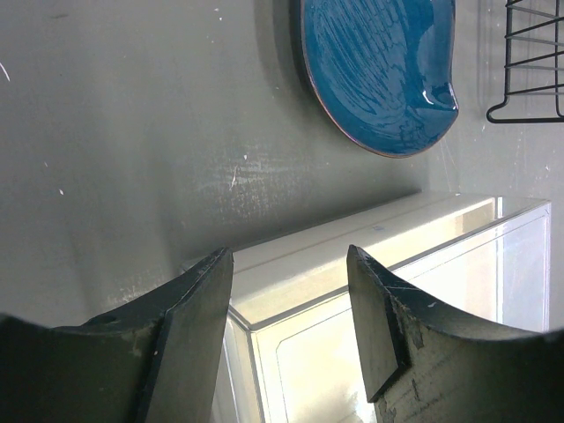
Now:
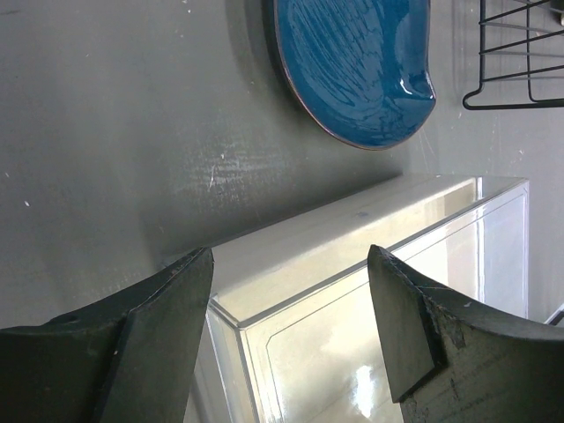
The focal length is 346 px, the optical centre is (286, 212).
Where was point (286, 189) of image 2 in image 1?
[306, 192]
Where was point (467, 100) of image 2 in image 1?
[491, 114]
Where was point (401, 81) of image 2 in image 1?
[424, 92]
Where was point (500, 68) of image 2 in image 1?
[526, 82]
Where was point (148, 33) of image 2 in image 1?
[181, 38]
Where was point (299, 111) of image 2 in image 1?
[321, 117]
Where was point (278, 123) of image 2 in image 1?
[301, 128]
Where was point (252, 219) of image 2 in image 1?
[271, 221]
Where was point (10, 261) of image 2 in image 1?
[42, 245]
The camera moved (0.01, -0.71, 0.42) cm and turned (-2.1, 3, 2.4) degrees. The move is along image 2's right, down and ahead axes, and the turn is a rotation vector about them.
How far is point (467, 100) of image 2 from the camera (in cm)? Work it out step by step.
Match in image 1: (491, 114)
Lens distortion: small
Corrected for the turn = (491, 114) rotated by (2.1, -3, -2.4) degrees = (465, 95)
Parallax in y = 95 - 100 = -5 px, too small to triangulate
Depth by eye: about 36.7 cm
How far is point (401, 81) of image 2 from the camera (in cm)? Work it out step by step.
Match in image 1: (424, 92)
Lens distortion: small
Corrected for the turn = (424, 92) rotated by (2.1, -3, -2.4) degrees = (400, 75)
Parallax in y = 75 - 81 = -6 px, too small to triangulate
Depth by eye: about 27.3 cm
